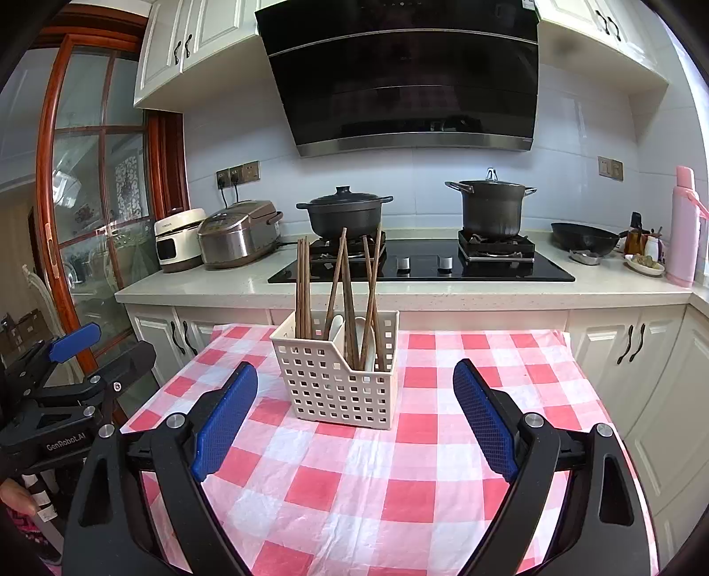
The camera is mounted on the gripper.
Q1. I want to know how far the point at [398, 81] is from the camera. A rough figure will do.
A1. Close to 27 in.

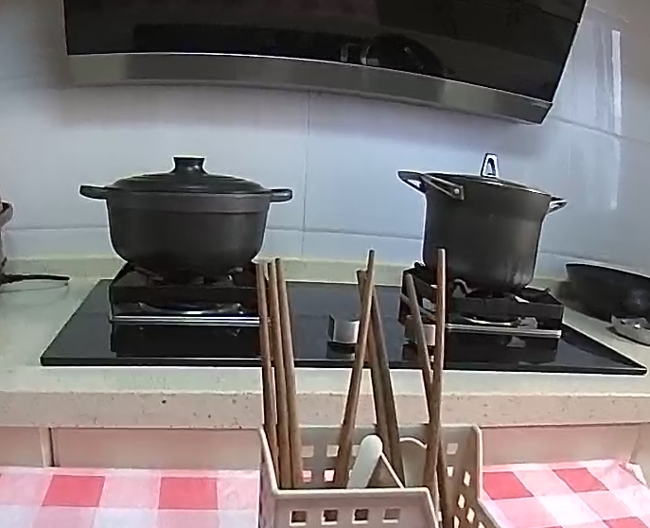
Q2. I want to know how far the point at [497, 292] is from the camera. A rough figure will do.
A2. Close to 34 in.

